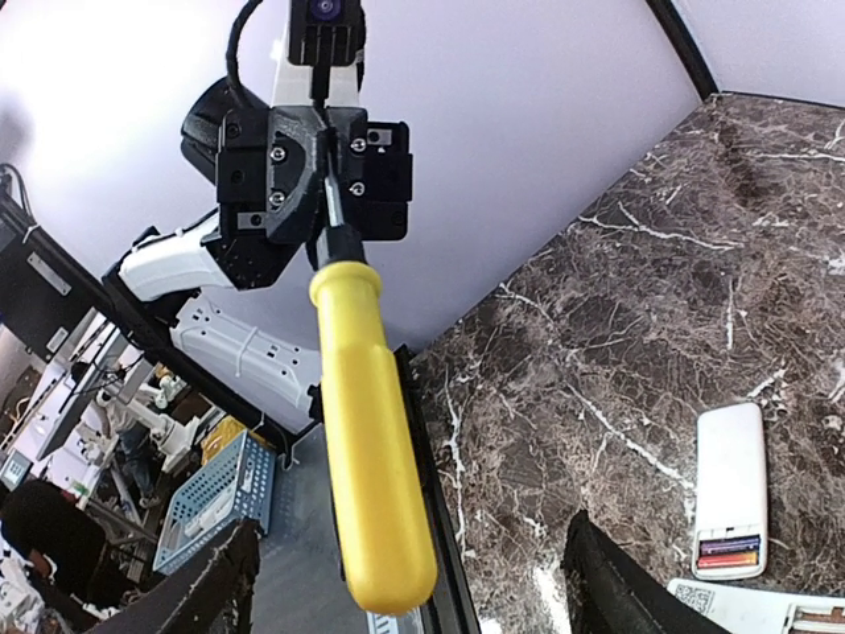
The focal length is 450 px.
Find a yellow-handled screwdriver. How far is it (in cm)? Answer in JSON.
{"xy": [379, 507], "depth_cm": 7.8}
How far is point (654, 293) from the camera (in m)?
0.445
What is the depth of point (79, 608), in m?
0.611
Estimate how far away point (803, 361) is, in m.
0.269
